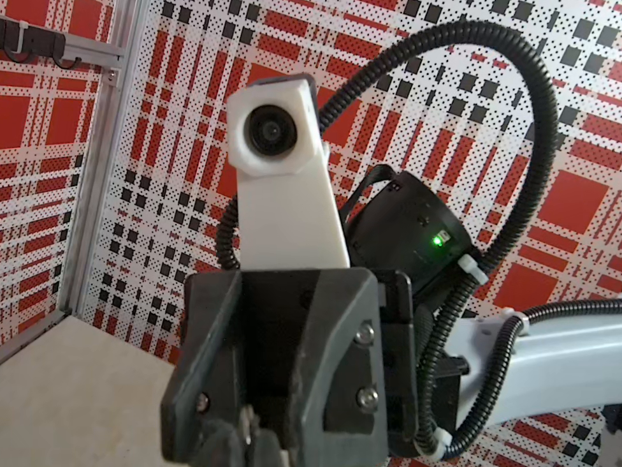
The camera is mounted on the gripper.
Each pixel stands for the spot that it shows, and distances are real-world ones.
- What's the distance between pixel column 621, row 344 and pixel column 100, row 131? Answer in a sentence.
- In the real scene, pixel column 621, row 344 and pixel column 100, row 131 are separated by 726 millimeters, point to point.
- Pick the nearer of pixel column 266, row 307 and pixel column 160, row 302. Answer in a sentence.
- In the comparison between pixel column 266, row 307 and pixel column 160, row 302, the closer to the camera is pixel column 266, row 307.
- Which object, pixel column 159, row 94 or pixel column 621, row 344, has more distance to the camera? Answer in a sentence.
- Between pixel column 159, row 94 and pixel column 621, row 344, the one lying at greater depth is pixel column 159, row 94.
